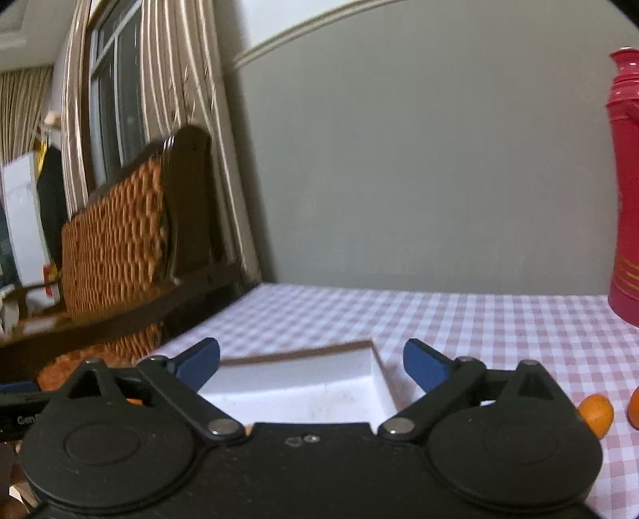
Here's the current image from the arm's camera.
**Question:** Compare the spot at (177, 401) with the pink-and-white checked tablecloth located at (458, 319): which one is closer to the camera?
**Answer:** the spot at (177, 401)

